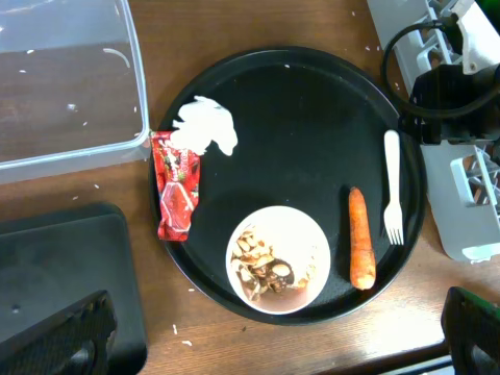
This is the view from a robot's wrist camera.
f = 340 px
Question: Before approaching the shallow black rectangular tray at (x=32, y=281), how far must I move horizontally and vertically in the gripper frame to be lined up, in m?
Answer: Left: 0.277 meters / down: 0.185 meters

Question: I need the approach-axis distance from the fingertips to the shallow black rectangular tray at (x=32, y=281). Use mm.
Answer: 217 millimeters

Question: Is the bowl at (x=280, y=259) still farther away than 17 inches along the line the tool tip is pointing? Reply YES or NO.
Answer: NO

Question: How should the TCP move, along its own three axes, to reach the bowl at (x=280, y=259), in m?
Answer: Left: 0.002 meters / down: 0.182 meters / forward: 0.255 meters

